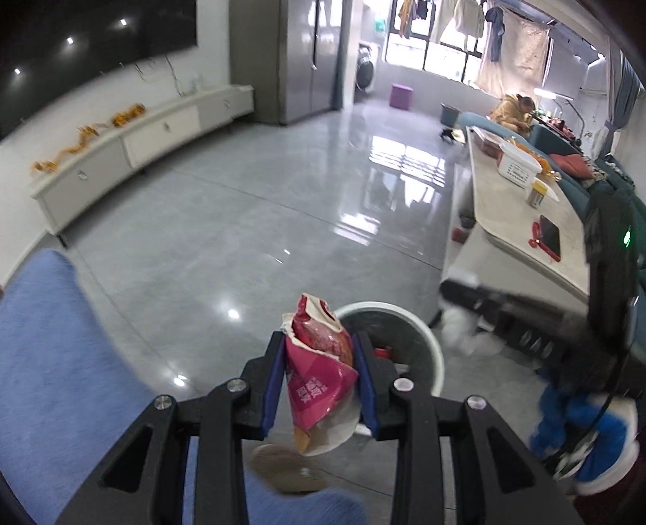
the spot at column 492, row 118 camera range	2265 mm
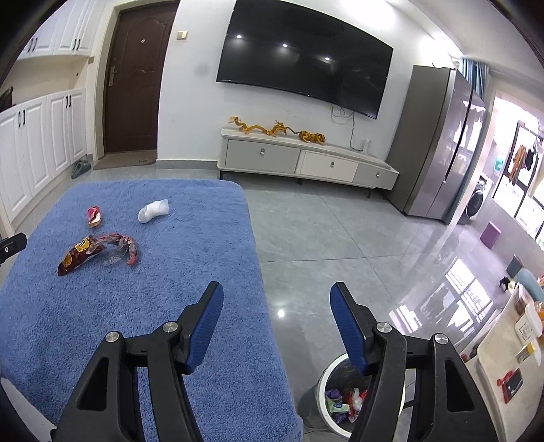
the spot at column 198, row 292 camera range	281 mm
